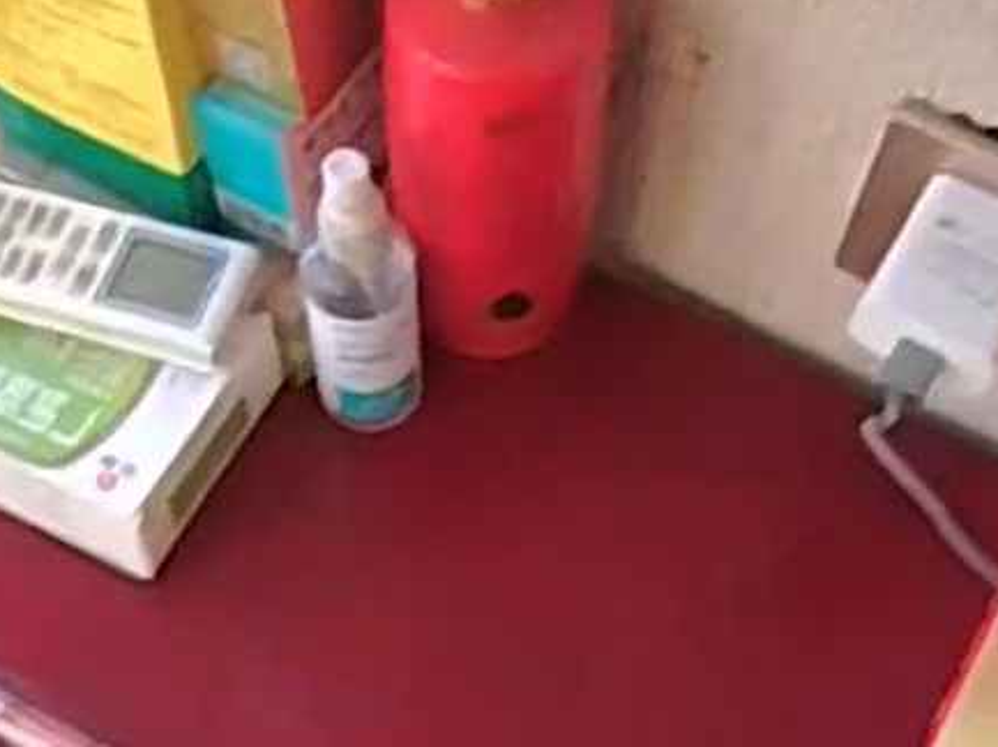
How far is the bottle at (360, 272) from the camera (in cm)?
60.1
